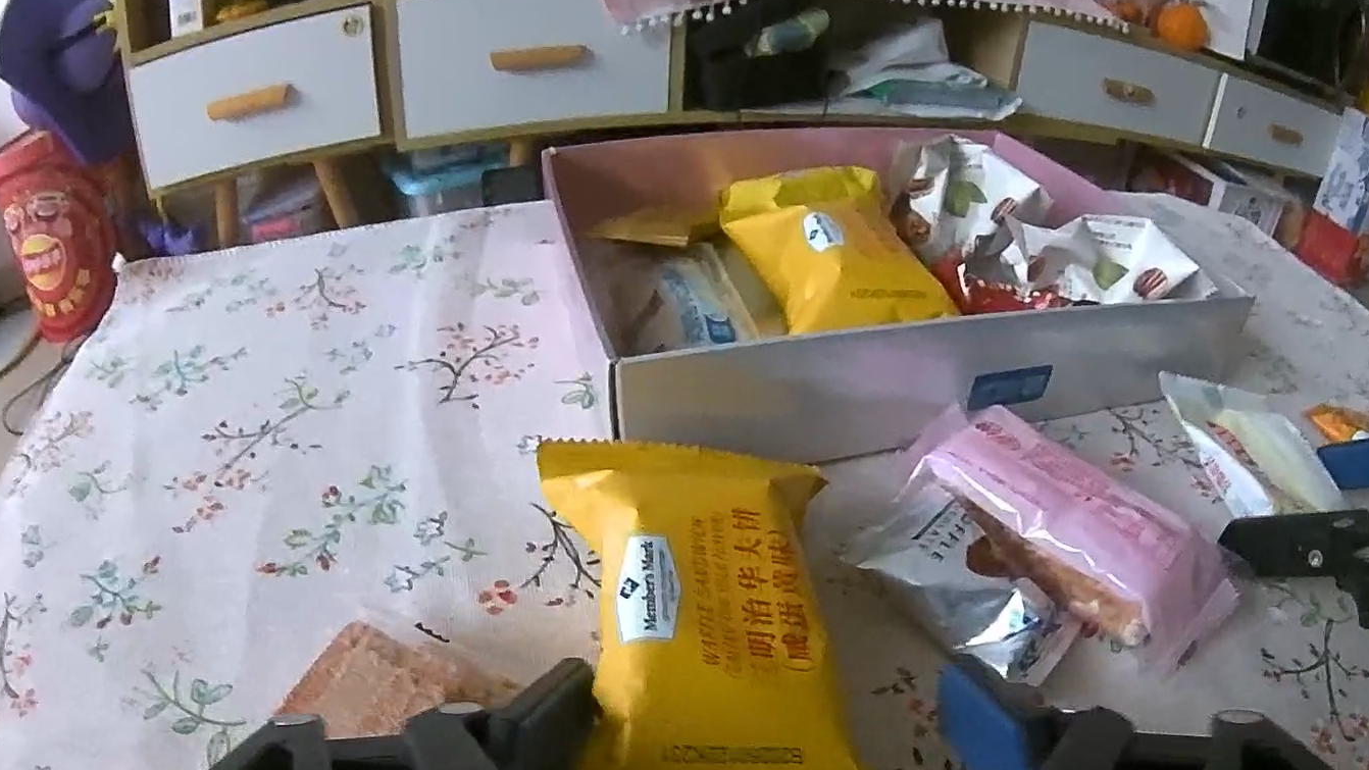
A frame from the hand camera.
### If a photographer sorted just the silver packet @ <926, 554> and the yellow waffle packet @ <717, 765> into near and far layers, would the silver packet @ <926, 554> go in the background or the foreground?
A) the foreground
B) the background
B

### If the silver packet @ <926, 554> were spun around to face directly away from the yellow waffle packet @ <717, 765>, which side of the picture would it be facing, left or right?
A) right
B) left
A

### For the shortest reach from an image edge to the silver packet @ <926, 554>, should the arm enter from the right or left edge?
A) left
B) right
B

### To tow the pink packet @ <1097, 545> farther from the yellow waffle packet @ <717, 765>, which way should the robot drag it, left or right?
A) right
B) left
A

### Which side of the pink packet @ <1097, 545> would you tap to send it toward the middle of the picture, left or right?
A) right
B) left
A

